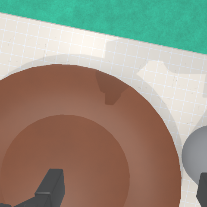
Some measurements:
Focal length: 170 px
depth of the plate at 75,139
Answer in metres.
0.203 metres
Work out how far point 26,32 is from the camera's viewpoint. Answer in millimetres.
210 millimetres
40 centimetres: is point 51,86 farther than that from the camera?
no
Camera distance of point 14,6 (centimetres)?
108.2 centimetres
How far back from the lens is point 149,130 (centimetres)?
18.6 centimetres
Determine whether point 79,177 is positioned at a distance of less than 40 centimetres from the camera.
yes
